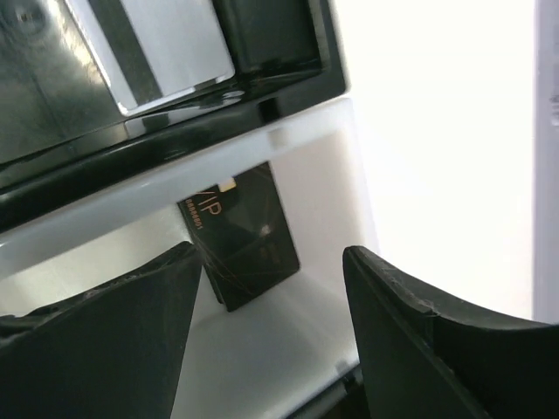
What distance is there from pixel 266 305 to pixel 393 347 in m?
0.121

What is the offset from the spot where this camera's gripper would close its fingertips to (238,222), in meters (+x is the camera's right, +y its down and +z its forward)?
(-0.019, -0.010, 0.040)

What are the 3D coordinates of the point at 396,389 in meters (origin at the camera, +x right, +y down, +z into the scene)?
(0.030, 0.045, 0.084)

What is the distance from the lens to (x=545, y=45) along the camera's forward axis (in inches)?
12.07

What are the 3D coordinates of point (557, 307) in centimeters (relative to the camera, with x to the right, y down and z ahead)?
(36.6, 13.2, 44.2)

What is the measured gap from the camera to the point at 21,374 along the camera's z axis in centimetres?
5.0

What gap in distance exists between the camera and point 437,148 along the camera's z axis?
0.270 m

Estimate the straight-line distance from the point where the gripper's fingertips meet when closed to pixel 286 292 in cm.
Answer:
6.4

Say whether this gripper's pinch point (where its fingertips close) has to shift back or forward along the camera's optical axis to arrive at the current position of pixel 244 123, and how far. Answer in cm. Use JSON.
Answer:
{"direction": "back", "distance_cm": 3.9}

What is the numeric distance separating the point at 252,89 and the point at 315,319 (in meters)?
0.118

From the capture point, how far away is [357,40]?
8.30 inches

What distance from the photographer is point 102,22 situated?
0.461ft

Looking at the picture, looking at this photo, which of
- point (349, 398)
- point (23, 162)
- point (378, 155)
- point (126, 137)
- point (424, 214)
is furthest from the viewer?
point (424, 214)

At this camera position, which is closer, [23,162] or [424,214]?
[23,162]

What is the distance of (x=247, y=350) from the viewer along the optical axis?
0.175 meters

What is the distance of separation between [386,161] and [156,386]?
20.6 cm

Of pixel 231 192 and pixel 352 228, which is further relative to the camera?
pixel 231 192

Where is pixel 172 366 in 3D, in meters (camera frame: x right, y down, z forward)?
(-0.034, 0.051, 0.110)

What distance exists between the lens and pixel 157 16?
150 mm

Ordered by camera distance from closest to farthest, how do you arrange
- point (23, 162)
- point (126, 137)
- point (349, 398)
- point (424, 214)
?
1. point (126, 137)
2. point (23, 162)
3. point (349, 398)
4. point (424, 214)

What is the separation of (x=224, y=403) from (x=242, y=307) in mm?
60

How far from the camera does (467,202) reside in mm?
306

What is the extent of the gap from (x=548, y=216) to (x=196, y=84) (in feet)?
1.365

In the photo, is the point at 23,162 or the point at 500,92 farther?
the point at 500,92

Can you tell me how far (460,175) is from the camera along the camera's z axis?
29.2 cm

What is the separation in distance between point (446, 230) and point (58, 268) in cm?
29.0

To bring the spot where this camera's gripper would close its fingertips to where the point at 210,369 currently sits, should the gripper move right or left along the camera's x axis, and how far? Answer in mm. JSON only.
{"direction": "left", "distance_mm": 30}
